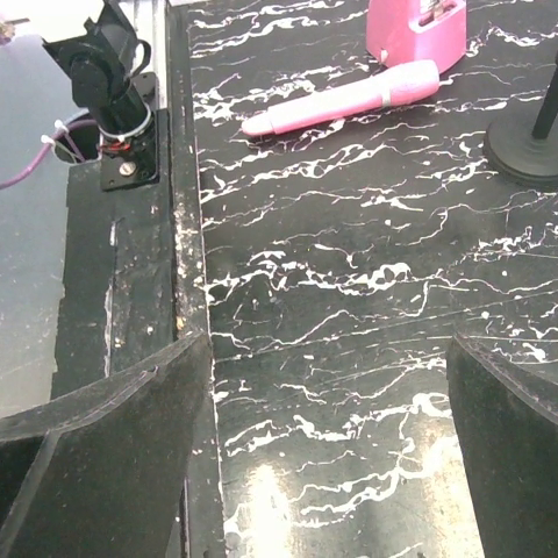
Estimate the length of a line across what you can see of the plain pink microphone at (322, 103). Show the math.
True size: about 23.5 cm
Endpoints: (242, 124), (439, 75)
Size in the image = sqrt((439 - 242)^2 + (124 - 75)^2) = 203 px
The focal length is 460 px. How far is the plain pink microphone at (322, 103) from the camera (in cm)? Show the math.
Distance = focal length * true size / size in the image = 460 * 23.5 / 203 = 53.3 cm
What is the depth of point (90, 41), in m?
0.44
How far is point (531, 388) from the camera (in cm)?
9.6
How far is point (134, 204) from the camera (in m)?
0.53
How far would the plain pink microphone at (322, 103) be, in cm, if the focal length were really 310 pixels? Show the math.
Distance = focal length * true size / size in the image = 310 * 23.5 / 203 = 35.9 cm
